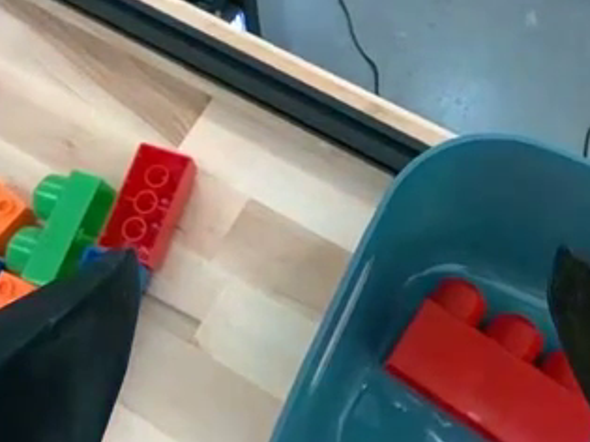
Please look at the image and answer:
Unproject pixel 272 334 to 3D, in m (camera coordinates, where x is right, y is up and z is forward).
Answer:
(-0.012, -0.061, 0.335)

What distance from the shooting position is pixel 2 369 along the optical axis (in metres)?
0.066

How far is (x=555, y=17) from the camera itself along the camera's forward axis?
1.348 metres

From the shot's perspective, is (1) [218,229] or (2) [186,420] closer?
(2) [186,420]

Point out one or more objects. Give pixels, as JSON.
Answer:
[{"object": "teal tub", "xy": [341, 334]}]

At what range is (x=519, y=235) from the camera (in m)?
0.289

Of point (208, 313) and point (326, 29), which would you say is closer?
point (208, 313)

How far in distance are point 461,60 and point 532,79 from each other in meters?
0.159

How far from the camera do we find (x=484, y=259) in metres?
0.324

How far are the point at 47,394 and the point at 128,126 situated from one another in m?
0.316

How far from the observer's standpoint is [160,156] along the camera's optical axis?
34.4 cm

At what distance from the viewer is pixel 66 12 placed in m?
0.397

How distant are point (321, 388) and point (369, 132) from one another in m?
0.157

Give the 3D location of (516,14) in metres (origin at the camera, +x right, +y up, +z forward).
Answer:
(0.507, 0.474, 1.354)

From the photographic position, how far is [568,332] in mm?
102

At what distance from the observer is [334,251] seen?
0.347 m

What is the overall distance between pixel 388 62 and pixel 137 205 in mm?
1088

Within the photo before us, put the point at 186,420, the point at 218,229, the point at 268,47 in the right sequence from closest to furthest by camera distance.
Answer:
the point at 186,420 → the point at 218,229 → the point at 268,47
